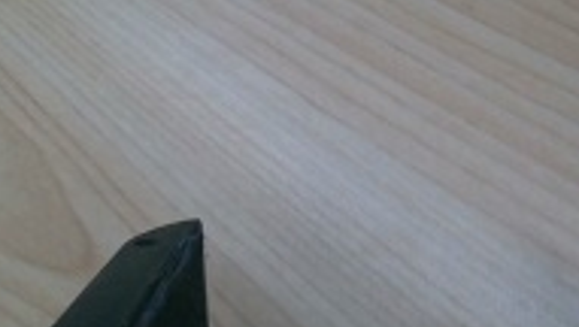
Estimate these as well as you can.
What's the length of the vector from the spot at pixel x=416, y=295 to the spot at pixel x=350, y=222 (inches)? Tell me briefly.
~0.8 inches
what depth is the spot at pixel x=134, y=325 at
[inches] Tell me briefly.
Maybe 2.7 inches.
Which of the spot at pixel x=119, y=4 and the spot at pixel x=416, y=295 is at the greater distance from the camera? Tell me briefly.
That would be the spot at pixel x=119, y=4.
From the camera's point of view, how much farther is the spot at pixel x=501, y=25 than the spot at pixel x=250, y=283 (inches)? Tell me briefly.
By about 1.5 inches.
